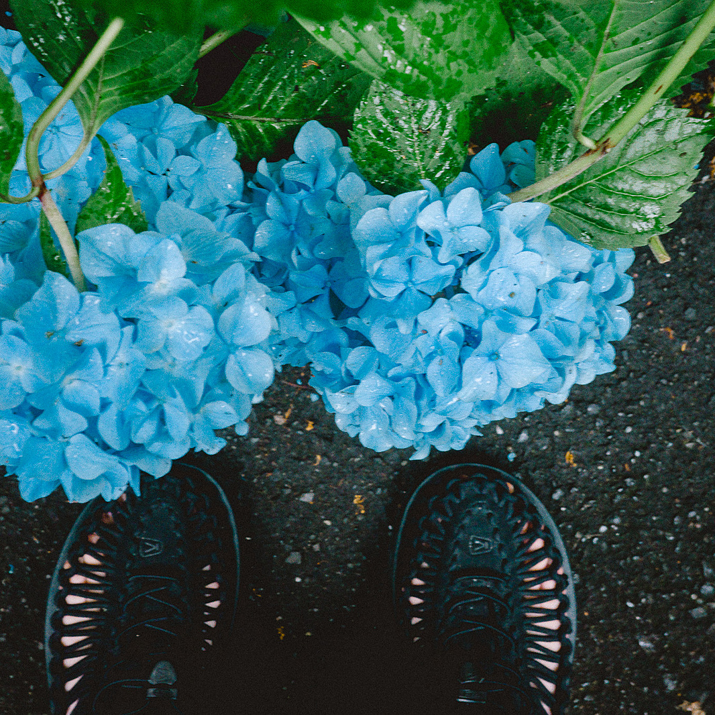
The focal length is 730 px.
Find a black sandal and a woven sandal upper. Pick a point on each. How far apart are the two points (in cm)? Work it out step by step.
Black sandal: at (141, 597), depth: about 40.6 cm
Woven sandal upper: at (490, 593), depth: about 41.8 cm
Difference in the image plane: about 19.6 cm
Depth difference = 41.8 - 40.6 = 1.2 cm
Total distance = sqrt(difference in the image plane^2 + depth difference^2) = sqrt(19.6^2 + 1.2^2) = 19.6 cm
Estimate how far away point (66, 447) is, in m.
0.201
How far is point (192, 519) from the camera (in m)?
0.410
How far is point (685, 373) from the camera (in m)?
0.435
